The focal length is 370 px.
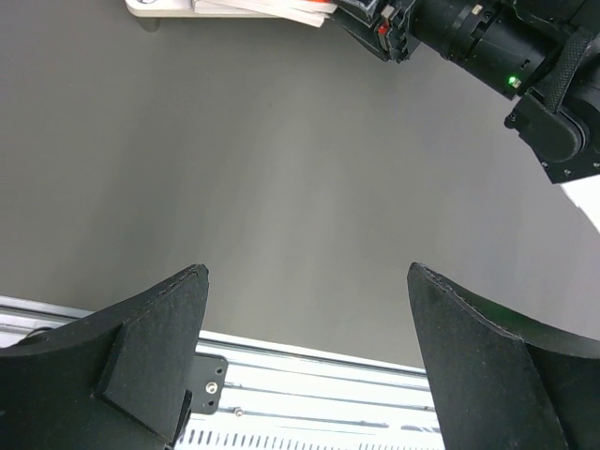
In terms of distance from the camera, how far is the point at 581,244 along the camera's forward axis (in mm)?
667

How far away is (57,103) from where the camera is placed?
39.5cm

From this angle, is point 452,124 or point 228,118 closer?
point 228,118

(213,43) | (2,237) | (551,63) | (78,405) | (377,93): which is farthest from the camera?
(377,93)

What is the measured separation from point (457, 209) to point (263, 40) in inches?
14.74

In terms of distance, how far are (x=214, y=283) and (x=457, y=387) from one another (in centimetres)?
39.0

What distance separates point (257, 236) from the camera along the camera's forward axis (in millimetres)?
471

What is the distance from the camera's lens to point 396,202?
1.755 feet

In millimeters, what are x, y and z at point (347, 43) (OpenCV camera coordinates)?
(59, -251, 501)

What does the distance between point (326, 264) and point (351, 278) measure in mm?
43

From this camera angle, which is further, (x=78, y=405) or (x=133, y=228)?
(x=133, y=228)

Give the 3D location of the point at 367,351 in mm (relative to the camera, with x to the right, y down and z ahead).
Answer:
(91, 182, 529)

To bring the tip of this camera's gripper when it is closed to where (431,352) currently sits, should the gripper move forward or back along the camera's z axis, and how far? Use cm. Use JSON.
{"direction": "back", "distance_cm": 2.9}

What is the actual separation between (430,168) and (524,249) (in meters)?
0.236

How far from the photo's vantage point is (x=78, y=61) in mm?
399

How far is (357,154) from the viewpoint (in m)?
0.512

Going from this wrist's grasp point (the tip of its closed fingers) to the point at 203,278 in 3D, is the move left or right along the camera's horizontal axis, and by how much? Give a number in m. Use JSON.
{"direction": "left", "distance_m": 0.041}

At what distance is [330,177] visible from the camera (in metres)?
0.500

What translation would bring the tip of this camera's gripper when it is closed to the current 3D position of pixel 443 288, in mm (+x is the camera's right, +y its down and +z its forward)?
(41, 0, -38)

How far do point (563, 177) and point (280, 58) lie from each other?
0.352 meters

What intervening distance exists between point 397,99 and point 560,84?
0.304 meters

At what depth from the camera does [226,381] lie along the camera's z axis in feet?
1.523

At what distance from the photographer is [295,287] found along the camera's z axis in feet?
1.608

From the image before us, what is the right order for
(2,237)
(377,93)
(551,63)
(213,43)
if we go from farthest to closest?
(377,93)
(213,43)
(2,237)
(551,63)

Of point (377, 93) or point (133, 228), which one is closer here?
point (133, 228)

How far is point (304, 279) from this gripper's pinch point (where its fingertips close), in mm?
349

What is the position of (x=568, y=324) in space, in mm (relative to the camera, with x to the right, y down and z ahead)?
(484, 182, 664)
